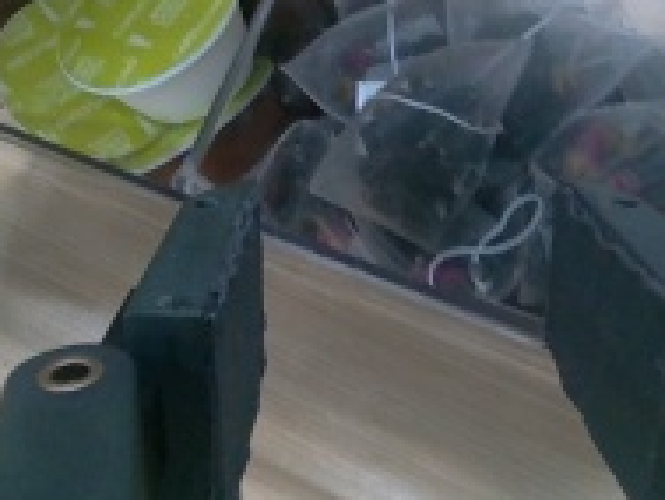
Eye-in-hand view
Q1. distance camera the surface at 374,258
A) 0.18 m
B) 0.06 m
C) 0.11 m
A1. A

Q2. Pick the nearer of the surface at 480,431 and the surface at 490,294.
A) the surface at 490,294
B) the surface at 480,431
A2. A

Q3. Find the real distance, not the image one, between the surface at 568,146 and the surface at 427,181.
A) 0.10 m
B) 0.07 m
C) 0.04 m
D) 0.05 m
A3. C

Q4. From the surface at 374,258, how far is the surface at 490,294? Round it.
A4. 0.03 m

Q5. Say whether the surface at 617,117 is located less than 0.1 m from the camera that shot this.
A) Yes
B) No
A5. B

